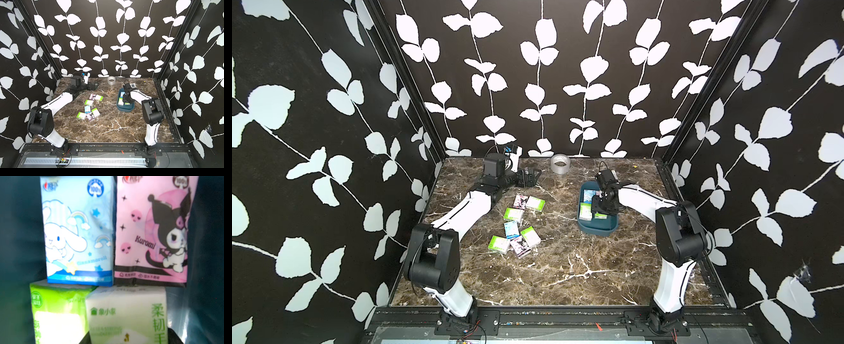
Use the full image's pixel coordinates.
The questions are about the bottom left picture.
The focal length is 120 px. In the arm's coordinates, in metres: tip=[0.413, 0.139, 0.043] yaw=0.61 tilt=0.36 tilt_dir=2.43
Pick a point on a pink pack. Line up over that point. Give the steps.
Pink pack: at (152, 228)
Spot straight below the gripper: (130, 332)
Offset right in the picture ≈ 0.014 m
Offset up in the picture ≈ 0.074 m
Picture right, in the arm's axes = (cos(yaw), sin(yaw)) = (cos(0.61), sin(0.61)) = (0.820, 0.573)
Picture up, in the arm's axes = (-sin(yaw), cos(yaw)) = (-0.573, 0.820)
Move = offset right × picture right + offset up × picture up = 0.014 × (0.820, 0.573) + 0.074 × (-0.573, 0.820) = (-0.031, 0.069) m
New position = tip + move = (0.413, 0.139) + (-0.031, 0.069) = (0.382, 0.208) m
Distance to move = √((-0.031)² + 0.069²) = 0.076 m
Lined up to begin with (within 0.02 m)? 0.076 ≥ 0.02, so no
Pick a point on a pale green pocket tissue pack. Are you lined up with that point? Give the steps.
Pale green pocket tissue pack: at (126, 317)
Spot straight below the gripper: (130, 332)
Offset right in the picture ≈ -0.001 m
Offset up in the picture ≈ 0.024 m
Picture right, in the arm's axes = (cos(yaw), sin(yaw)) = (cos(0.61), sin(0.61)) = (0.820, 0.573)
Picture up, in the arm's axes = (-sin(yaw), cos(yaw)) = (-0.573, 0.820)
Move = offset right × picture right + offset up × picture up = -0.001 × (0.820, 0.573) + 0.024 × (-0.573, 0.820) = (-0.015, 0.019) m
New position = tip + move = (0.413, 0.139) + (-0.015, 0.019) = (0.398, 0.158) m
Distance to move = √((-0.015)² + 0.019²) = 0.024 m
Lined up (within 0.02 m)? 0.024 ≥ 0.02, so no
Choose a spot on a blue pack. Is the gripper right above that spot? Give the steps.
Blue pack: at (78, 228)
Spot straight below the gripper: (130, 332)
Offset right in the picture ≈ -0.037 m
Offset up in the picture ≈ 0.075 m
Picture right, in the arm's axes = (cos(yaw), sin(yaw)) = (cos(0.61), sin(0.61)) = (0.820, 0.573)
Picture up, in the arm's axes = (-sin(yaw), cos(yaw)) = (-0.573, 0.820)
Move = offset right × picture right + offset up × picture up = -0.037 × (0.820, 0.573) + 0.075 × (-0.573, 0.820) = (-0.073, 0.040) m
New position = tip + move = (0.413, 0.139) + (-0.073, 0.040) = (0.340, 0.179) m
Distance to move = √((-0.073)² + 0.040²) = 0.083 m
Lined up (within 0.02 m)? 0.083 ≥ 0.02, so no
